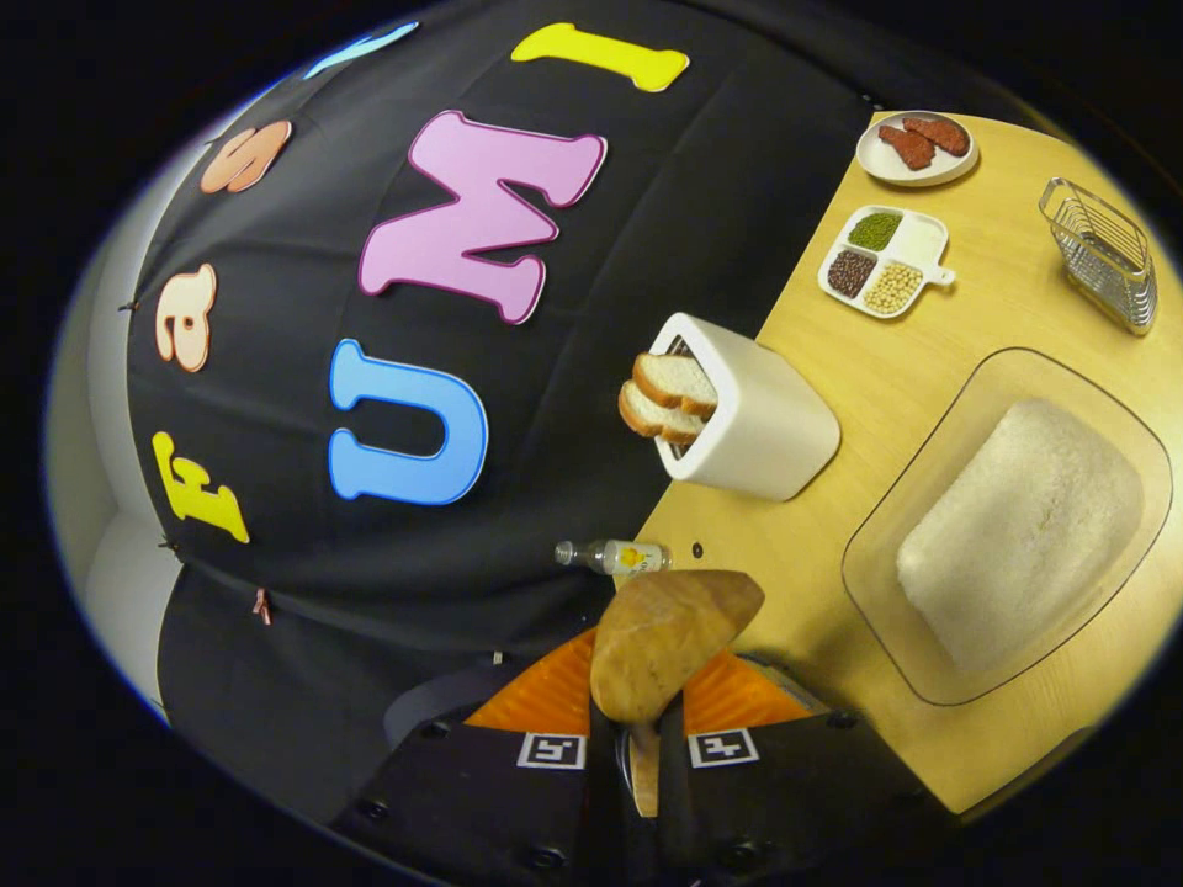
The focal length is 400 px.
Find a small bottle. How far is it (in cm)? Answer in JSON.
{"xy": [614, 556], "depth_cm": 62.5}
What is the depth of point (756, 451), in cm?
35.6
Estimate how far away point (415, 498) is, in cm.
68.6
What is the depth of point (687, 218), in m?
0.51
